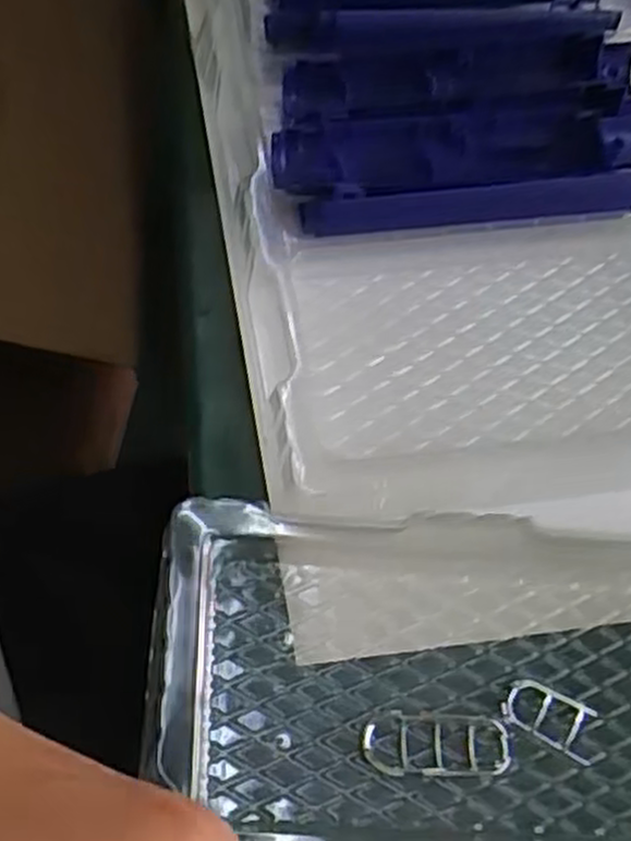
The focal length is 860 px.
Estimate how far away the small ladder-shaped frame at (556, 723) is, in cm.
31.9
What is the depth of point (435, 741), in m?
0.306
